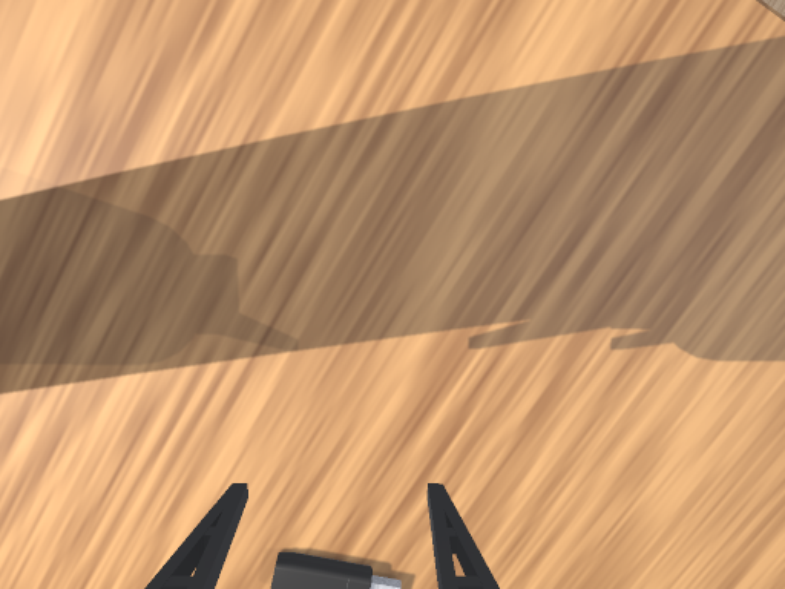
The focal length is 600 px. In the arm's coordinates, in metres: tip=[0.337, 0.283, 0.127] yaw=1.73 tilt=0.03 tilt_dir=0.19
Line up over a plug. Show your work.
Plug: pixel (325, 574)
Where the gripper would land: (352, 373)
Offset right in the image ≈ -0.010 m
Offset up in the image ≈ -0.077 m
Image right, in the arm's axes = (cos(yaw), sin(yaw)) = (cos(1.73), sin(1.73)) = (-0.159, 0.987)
Image up, in the arm's axes = (-sin(yaw), cos(yaw)) = (-0.987, -0.159)
Move = offset right × image right + offset up × image up = -0.010 × (-0.159, 0.987) + (-0.077) × (-0.987, -0.159) = (0.078, 0.002) m
Goal = tip + move = (0.337, 0.283) + (0.078, 0.002) = (0.415, 0.285) m
Length of the move = √(0.078² + 0.002²) = 0.078 m
Lined up before moving (within 0.02 m)? 0.078 ≥ 0.02, so no
